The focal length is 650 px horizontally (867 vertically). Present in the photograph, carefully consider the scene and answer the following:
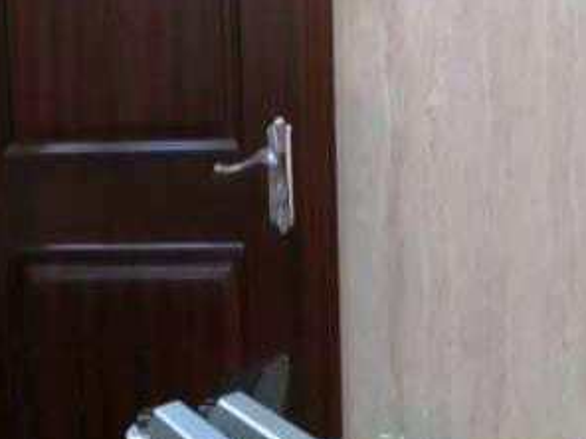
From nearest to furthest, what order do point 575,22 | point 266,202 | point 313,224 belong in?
point 575,22, point 313,224, point 266,202

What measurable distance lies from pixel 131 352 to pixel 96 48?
41.7 centimetres

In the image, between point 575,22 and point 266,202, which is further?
point 266,202

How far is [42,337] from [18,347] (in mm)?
49

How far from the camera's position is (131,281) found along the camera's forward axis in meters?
1.24

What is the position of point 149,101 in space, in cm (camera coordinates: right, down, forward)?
(-24.4, -15.8, 119.3)

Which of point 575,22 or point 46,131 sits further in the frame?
point 46,131

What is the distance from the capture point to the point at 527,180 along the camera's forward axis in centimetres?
95.2

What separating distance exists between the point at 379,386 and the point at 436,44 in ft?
1.38

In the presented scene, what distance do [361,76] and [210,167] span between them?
1.049ft

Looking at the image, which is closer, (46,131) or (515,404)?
(515,404)

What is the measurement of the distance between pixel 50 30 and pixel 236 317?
1.659 ft

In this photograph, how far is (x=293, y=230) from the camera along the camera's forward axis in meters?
1.15

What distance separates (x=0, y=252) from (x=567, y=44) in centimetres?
103.8

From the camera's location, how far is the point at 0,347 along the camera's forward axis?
51.71 inches

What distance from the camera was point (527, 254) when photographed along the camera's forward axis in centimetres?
96.4

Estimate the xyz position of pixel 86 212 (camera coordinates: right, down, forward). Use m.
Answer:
(-0.361, -0.012, 1.245)

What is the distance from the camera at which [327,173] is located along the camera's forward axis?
3.319 ft

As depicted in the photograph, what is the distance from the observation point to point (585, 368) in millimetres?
958

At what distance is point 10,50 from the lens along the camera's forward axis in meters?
1.24

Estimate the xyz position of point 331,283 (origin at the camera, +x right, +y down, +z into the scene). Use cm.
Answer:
(6.6, 7.5, 102.8)

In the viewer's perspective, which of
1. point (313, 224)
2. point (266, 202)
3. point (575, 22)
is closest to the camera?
point (575, 22)

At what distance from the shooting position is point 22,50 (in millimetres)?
1239
